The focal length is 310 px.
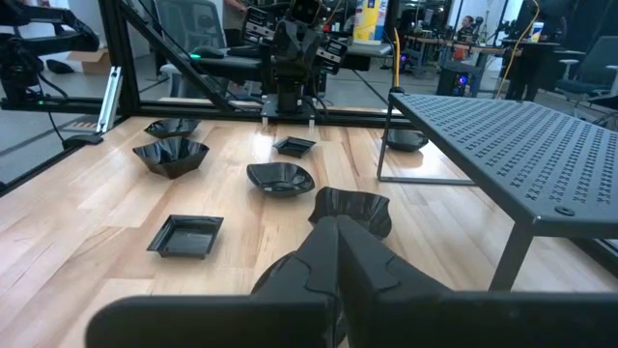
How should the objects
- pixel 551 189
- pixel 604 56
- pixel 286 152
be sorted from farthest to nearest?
1. pixel 604 56
2. pixel 286 152
3. pixel 551 189

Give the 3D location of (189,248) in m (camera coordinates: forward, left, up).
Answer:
(0.321, 0.120, -0.075)

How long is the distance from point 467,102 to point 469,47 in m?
4.898

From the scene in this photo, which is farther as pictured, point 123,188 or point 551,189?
point 123,188

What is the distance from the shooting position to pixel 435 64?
5445 mm

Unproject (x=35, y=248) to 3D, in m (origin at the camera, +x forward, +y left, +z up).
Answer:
(0.318, 0.278, -0.075)

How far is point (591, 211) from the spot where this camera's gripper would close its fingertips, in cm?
17.6

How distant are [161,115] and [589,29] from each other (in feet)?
17.198

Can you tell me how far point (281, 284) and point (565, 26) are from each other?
5175mm

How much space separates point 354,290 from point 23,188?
1.708 feet

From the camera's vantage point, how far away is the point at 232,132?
25.93 inches

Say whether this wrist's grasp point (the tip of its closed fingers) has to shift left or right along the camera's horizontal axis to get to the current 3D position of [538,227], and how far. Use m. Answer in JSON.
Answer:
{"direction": "right", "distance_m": 0.122}

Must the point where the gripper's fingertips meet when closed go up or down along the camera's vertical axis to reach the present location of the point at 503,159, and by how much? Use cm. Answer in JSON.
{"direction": "up", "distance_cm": 3.1}

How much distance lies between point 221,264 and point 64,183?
293 millimetres

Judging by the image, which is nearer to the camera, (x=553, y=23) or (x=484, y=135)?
(x=484, y=135)

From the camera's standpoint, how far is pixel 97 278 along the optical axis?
289 millimetres

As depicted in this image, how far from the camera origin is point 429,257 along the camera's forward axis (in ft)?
1.136

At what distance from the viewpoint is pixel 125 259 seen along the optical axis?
31.4 cm

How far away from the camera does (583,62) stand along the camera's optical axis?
379.5cm

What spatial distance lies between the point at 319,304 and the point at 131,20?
76.3 cm

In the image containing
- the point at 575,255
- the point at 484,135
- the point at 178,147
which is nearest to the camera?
the point at 484,135

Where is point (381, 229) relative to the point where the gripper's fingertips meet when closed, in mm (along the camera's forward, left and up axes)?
(237, -73, -41)

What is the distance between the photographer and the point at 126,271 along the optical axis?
0.299 metres

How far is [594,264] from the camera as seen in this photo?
1.149 feet

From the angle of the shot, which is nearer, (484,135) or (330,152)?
(484,135)

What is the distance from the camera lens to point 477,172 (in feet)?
0.763

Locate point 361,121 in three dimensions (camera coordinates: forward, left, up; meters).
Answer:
(0.745, -0.132, 0.129)
